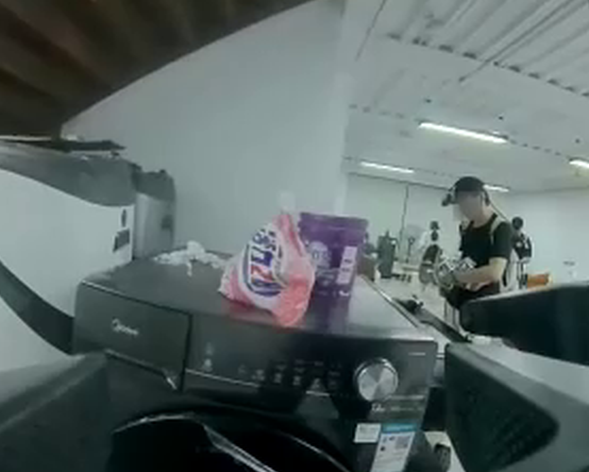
Depth to pixel (56, 260), please. Use inches. Roughly is fine.
24 inches
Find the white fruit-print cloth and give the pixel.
I can't tell, because I don't see any white fruit-print cloth.
Depth to the washing machine located at (311, 334), please. Use inches. Roughly is fine.
18 inches
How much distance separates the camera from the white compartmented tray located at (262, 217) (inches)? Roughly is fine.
I can't spot any white compartmented tray.
Depth of pixel (188, 215) from the viewer (inches)? Roughly is fine.
71 inches
